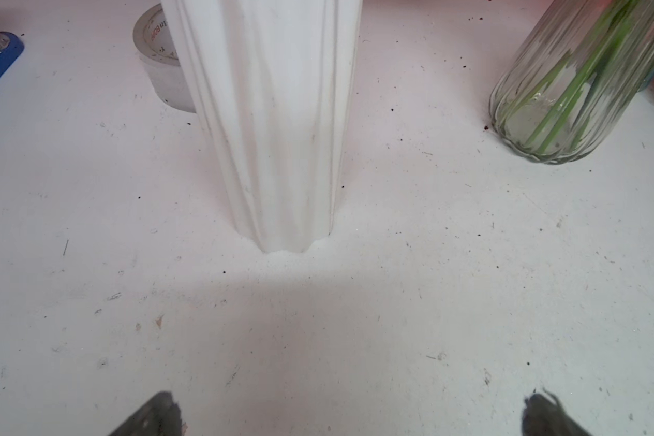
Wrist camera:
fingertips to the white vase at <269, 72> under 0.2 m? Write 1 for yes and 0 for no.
1
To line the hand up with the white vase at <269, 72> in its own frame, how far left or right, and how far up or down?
left 0.027 m and up 0.075 m
